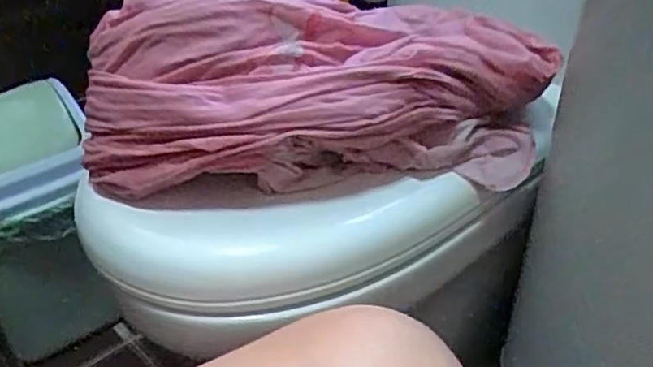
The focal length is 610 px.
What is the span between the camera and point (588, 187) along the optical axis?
1.776 ft

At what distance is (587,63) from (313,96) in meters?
0.20

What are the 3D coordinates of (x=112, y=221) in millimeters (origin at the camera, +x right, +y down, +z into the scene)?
(-173, 30, 489)

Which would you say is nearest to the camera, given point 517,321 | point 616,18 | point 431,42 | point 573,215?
point 616,18

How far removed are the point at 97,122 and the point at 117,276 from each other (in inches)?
4.79

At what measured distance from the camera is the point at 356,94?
1.416 ft

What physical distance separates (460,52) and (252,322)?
0.839 ft

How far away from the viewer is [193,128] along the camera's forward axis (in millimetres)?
433

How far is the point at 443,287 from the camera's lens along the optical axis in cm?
53.4

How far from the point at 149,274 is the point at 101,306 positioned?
0.47 metres

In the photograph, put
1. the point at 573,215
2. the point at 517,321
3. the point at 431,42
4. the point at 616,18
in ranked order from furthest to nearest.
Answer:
the point at 517,321, the point at 573,215, the point at 431,42, the point at 616,18

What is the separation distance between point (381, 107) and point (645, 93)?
20.7 centimetres

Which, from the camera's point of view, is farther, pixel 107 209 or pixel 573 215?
pixel 573 215

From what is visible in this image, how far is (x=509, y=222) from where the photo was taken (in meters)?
0.57

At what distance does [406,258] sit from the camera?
47.7 centimetres

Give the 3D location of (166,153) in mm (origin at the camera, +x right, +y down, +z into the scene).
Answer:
(-116, -21, 438)

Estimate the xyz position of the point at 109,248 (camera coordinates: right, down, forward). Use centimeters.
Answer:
(-17.4, 5.2, 48.5)

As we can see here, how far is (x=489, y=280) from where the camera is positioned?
1.950 ft

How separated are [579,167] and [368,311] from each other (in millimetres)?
268

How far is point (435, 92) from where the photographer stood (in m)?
0.46

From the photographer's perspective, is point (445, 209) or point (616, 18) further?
point (445, 209)

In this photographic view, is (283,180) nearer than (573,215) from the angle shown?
Yes

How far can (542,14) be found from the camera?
810mm
